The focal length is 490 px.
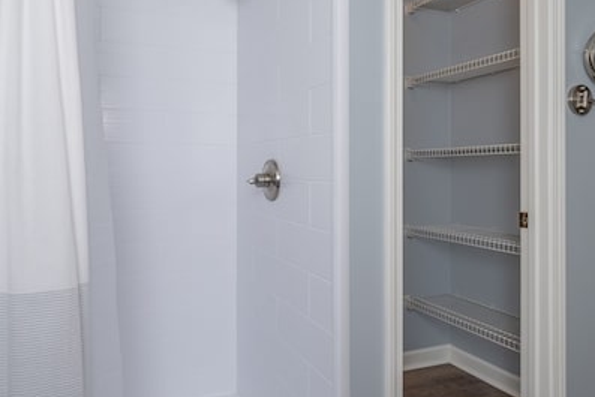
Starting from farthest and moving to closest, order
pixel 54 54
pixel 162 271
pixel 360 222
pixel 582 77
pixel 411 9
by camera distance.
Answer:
1. pixel 411 9
2. pixel 162 271
3. pixel 582 77
4. pixel 360 222
5. pixel 54 54

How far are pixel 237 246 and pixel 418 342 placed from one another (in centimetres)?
118

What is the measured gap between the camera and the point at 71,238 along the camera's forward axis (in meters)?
1.11

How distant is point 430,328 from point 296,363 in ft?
4.29

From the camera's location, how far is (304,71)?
154 cm

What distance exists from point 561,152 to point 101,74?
69.1 inches

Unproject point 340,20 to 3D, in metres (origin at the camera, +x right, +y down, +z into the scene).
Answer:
(0.12, -0.49, 1.33)

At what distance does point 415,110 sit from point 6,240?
2120mm

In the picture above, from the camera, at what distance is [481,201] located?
2.56m

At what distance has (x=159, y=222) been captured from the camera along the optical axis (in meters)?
2.15

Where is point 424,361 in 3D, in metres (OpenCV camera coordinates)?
(0.68, 0.87, 2.76)

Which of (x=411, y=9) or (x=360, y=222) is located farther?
(x=411, y=9)

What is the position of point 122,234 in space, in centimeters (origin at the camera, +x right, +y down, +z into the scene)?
(-74, 15, 208)

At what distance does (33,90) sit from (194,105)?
1.12 meters

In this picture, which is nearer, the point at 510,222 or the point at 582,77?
the point at 582,77

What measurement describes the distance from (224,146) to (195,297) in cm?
69

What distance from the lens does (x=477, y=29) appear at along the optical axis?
8.34 ft

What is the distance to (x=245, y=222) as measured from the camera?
7.15ft

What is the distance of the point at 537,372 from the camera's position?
66.6 inches

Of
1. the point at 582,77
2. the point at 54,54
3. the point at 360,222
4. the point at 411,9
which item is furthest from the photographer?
the point at 411,9

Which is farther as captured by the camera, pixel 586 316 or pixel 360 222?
pixel 586 316

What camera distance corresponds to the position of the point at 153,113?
82.5 inches

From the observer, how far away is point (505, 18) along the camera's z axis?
7.71ft
